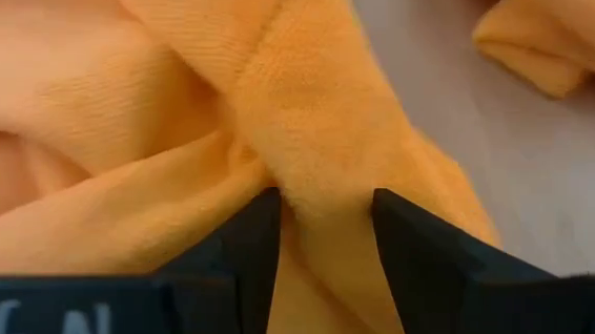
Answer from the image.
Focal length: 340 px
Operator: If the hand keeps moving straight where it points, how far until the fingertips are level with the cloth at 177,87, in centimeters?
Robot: 2.6
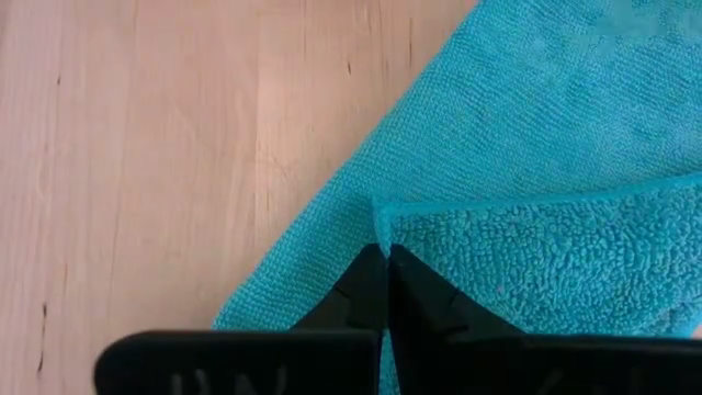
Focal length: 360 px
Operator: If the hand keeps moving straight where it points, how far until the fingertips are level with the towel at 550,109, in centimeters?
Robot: 3.3
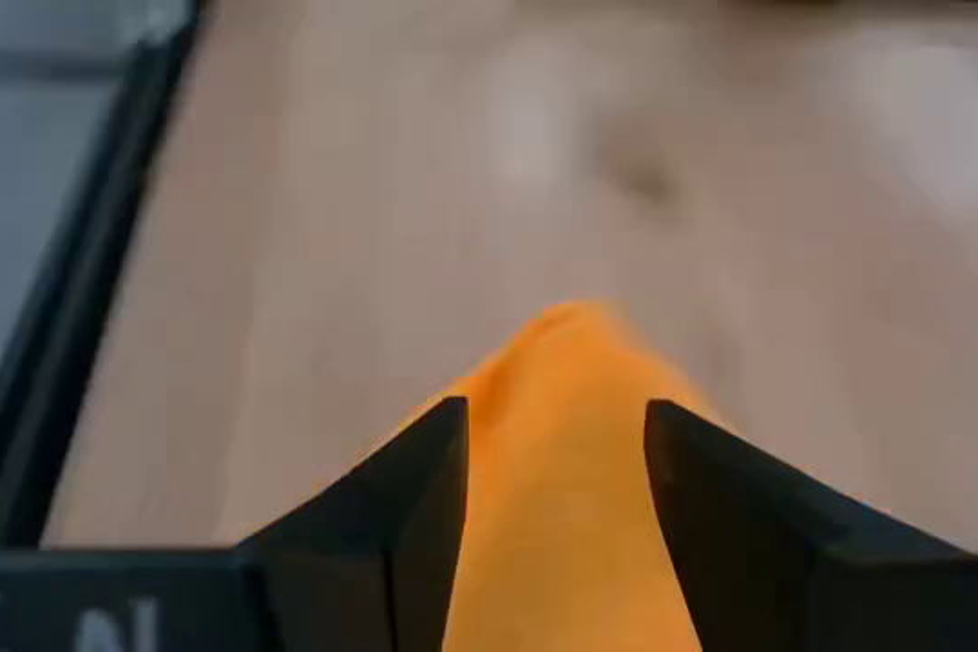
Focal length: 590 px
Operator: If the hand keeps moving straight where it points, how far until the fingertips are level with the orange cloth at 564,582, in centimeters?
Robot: 4.0
